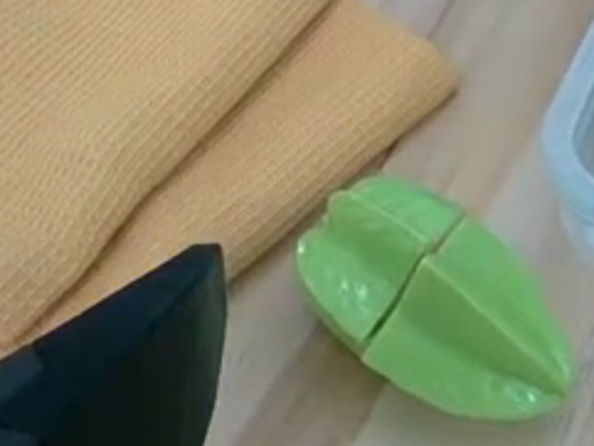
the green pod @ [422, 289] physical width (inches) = 1.8
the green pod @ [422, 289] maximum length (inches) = 3.0
